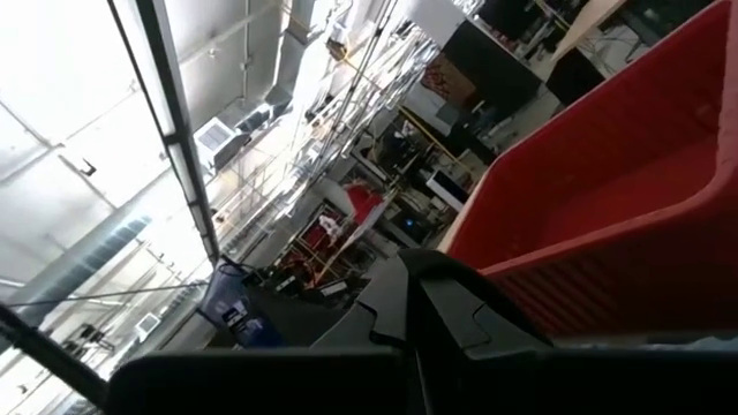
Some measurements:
The distance between the camera and the spot at column 130, row 17 comes out to 61 in.
The distance between the camera and the spot at column 604, row 131 comes out to 30 in.
The distance between the camera and the spot at column 482, row 315 comes out to 3 in.
The distance between the camera and the spot at column 624, row 105 comes out to 28 in.
The distance between the camera and the spot at column 565, row 134 comes out to 32 in.
